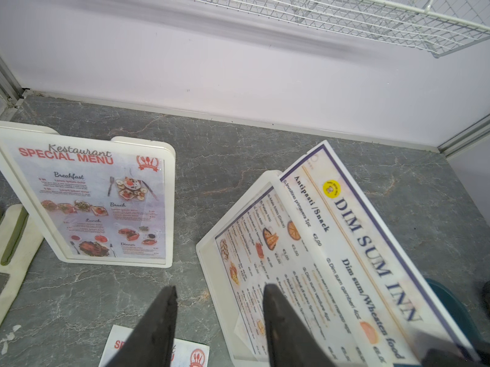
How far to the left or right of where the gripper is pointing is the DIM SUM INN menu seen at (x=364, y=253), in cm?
That's 10.3 cm right.
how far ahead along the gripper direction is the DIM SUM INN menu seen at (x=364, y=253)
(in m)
Roughly 0.043 m.
